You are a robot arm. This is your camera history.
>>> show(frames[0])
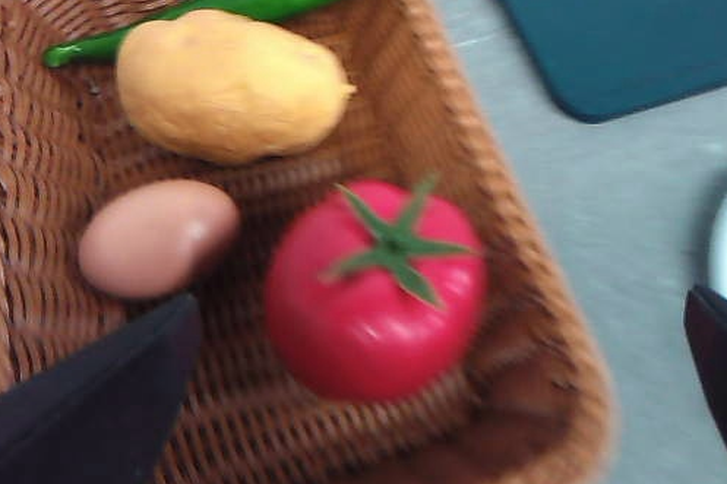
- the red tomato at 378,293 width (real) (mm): 77
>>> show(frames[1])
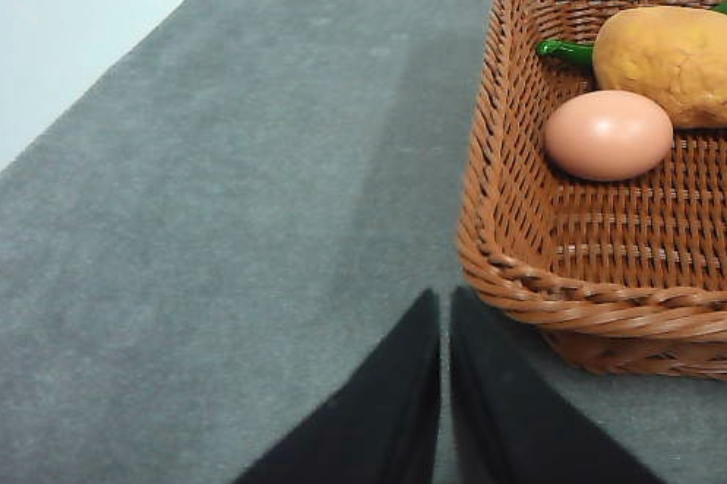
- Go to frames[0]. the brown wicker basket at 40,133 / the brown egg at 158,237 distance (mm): 75
